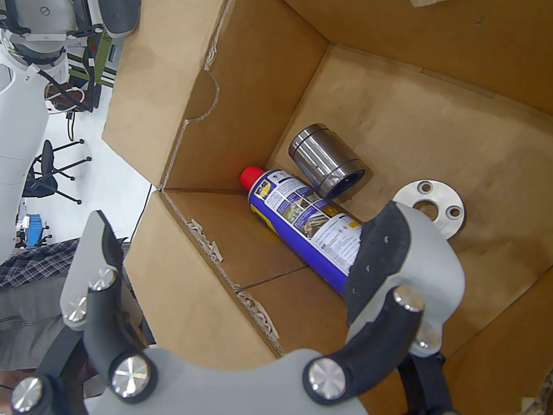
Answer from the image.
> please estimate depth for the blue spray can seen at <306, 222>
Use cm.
25.8cm
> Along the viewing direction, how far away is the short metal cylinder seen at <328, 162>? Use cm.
25.6cm
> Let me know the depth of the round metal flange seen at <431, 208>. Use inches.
8.7in
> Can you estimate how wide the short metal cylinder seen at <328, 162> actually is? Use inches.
2.0in
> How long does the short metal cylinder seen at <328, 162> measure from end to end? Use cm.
9.4cm
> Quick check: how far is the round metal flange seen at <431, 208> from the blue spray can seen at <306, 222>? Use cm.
11.3cm
